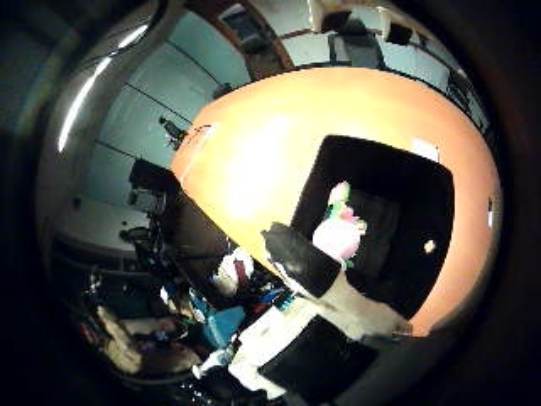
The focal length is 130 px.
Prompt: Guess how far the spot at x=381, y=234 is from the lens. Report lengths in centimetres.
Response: Roughly 32.9 cm.

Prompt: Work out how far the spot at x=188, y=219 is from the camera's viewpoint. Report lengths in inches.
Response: Roughly 95.9 in.

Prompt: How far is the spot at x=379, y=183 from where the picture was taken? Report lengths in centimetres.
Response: Roughly 29.0 cm.

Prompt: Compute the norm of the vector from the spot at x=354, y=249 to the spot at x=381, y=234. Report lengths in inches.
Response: Roughly 8.4 in.

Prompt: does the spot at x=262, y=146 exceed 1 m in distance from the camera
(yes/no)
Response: No.

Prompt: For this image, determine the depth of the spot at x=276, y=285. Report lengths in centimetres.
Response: Roughly 91.7 cm.

